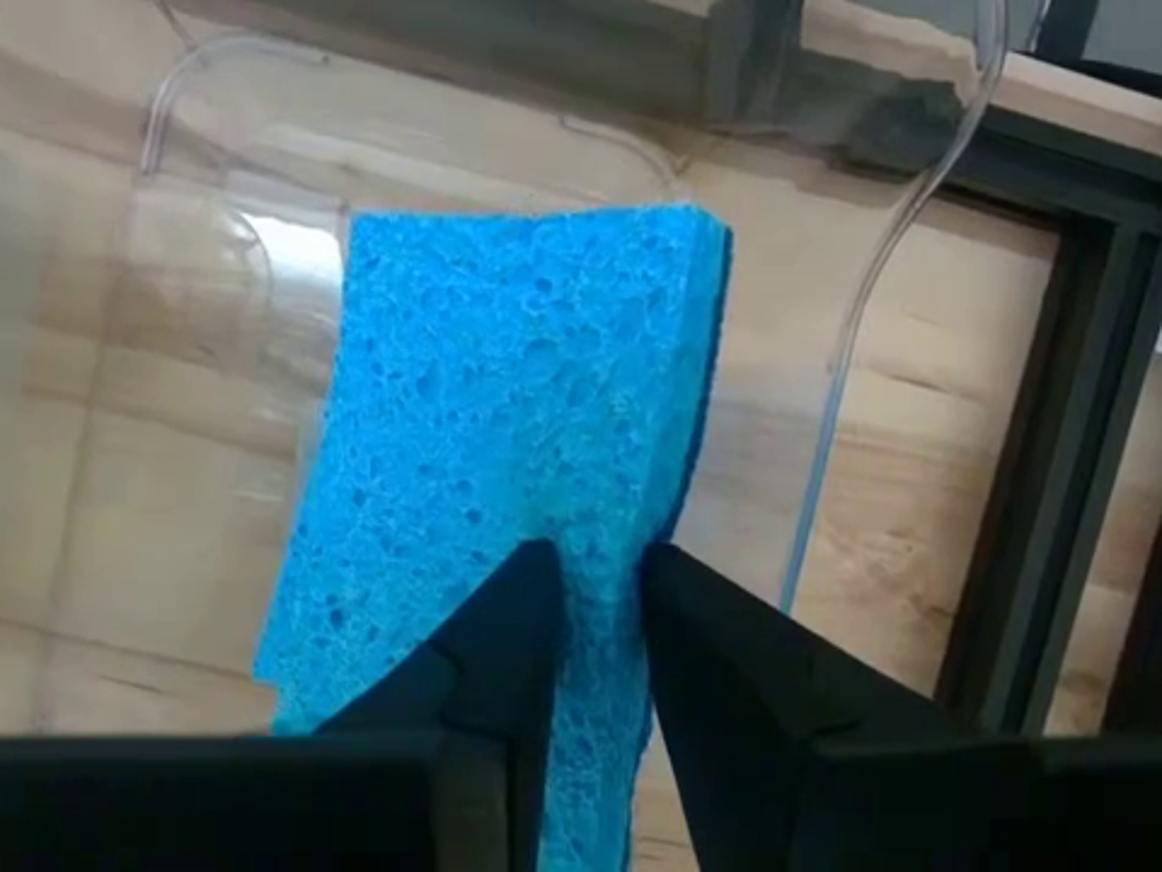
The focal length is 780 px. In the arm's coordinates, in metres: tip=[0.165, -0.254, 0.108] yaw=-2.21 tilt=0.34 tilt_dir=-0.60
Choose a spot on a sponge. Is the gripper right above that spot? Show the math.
Sponge: pixel (512, 425)
Going straight down, the gripper lands at: (599, 576)
Offset right in the picture ≈ -0.013 m
Offset up in the picture ≈ 0.020 m
Picture right, in the arm's axes = (cos(yaw), sin(yaw)) = (cos(-2.21), sin(-2.21)) = (-0.597, -0.803)
Picture up, in the arm's axes = (-sin(yaw), cos(yaw)) = (0.803, -0.597)
Move = offset right × picture right + offset up × picture up = -0.013 × (-0.597, -0.803) + 0.020 × (0.803, -0.597) = (0.024, -0.002) m
Goal = tip + move = (0.165, -0.254) + (0.024, -0.002) = (0.189, -0.256) m
Distance to move = √(0.024² + (-0.002)²) = 0.024 m
Lined up (within 0.02 m)? 0.024 ≥ 0.02, so no
